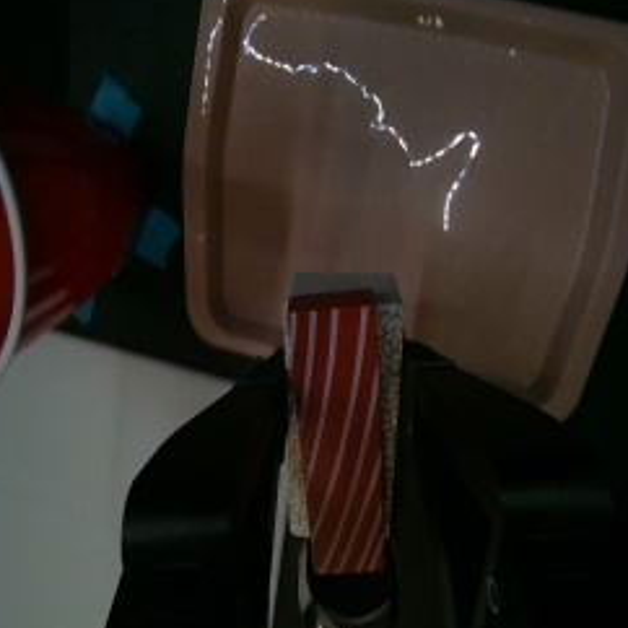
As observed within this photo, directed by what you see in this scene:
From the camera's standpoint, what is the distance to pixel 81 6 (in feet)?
0.689

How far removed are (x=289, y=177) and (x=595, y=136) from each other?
0.142 m

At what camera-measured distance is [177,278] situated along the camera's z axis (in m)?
0.231

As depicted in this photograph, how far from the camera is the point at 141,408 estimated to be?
0.823 feet

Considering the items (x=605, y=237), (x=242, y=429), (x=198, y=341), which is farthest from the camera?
(x=198, y=341)

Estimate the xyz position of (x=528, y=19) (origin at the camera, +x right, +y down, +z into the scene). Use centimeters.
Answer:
(9.2, -9.4, 17.1)

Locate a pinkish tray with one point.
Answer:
[416,180]

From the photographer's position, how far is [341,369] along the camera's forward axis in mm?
107

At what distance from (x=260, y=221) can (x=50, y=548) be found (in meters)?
0.237

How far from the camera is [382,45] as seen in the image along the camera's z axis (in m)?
0.187

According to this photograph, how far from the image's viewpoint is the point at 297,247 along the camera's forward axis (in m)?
0.213

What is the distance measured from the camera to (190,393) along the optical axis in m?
0.242

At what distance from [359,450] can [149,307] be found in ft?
0.554

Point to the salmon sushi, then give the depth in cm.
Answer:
(343,411), 10.9 cm

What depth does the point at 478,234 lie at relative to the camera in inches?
7.74

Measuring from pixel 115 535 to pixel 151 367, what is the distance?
0.100 metres

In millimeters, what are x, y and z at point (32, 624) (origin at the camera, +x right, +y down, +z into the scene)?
(-211, 174, 305)

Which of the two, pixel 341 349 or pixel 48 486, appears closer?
pixel 341 349

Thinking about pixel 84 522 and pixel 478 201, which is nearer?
pixel 478 201
